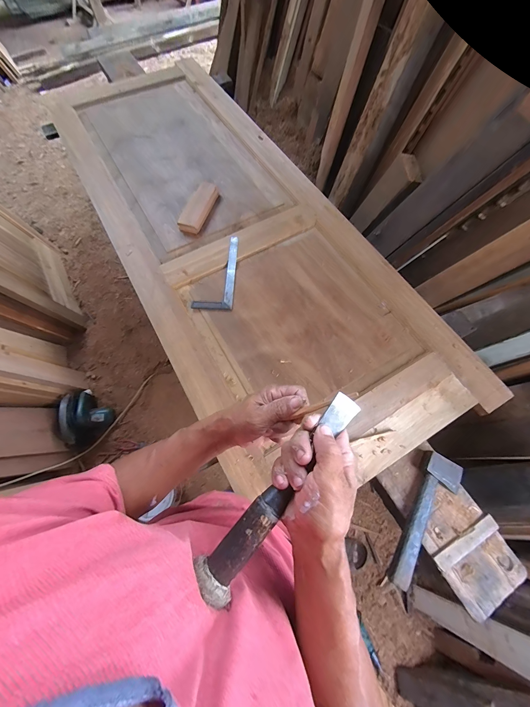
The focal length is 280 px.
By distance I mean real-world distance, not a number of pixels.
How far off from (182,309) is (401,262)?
935 millimetres

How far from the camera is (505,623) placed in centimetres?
85.8

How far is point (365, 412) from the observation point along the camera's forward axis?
765 millimetres

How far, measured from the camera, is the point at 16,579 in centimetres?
18.2

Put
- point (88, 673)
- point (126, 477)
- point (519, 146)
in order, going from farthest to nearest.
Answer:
1. point (519, 146)
2. point (126, 477)
3. point (88, 673)

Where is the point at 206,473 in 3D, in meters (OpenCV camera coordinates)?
(-0.269, 0.551, 1.280)

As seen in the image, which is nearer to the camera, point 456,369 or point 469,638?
point 456,369

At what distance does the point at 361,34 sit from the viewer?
106.8 centimetres

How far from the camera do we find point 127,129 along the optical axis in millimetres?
1275

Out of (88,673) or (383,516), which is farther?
(383,516)

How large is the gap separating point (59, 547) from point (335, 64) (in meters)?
1.85

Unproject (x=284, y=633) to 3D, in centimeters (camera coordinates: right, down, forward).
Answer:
(2.0, 27.5, 27.3)

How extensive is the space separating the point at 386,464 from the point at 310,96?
1778mm

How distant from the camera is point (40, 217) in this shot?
2.05 meters

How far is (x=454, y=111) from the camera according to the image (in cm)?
94.3

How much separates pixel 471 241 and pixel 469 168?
24.1 centimetres

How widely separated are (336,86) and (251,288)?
1.15m

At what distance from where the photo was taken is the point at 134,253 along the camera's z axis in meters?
0.98

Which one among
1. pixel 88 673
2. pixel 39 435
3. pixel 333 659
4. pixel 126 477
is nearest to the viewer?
pixel 88 673

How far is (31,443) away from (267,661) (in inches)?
56.23

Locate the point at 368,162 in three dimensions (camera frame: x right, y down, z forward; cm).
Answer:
(44.6, -82.2, 119.3)

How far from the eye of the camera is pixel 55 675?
15.0cm
